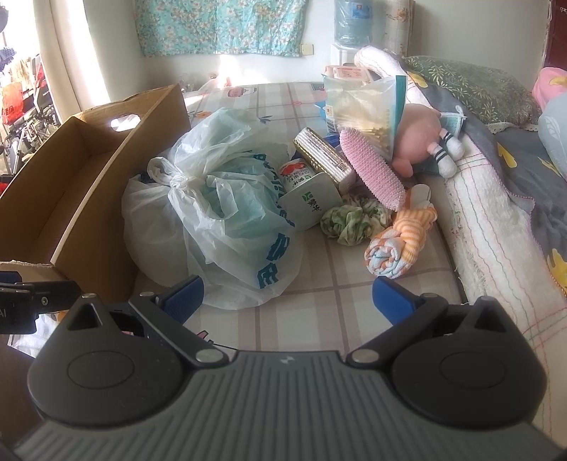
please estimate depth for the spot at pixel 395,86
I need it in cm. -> 25.4
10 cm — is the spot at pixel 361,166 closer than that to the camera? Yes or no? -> No.
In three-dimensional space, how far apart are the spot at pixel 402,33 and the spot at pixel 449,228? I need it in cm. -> 179.6
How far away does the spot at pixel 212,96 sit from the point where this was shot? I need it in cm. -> 62.9
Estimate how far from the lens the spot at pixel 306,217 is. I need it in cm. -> 29.7
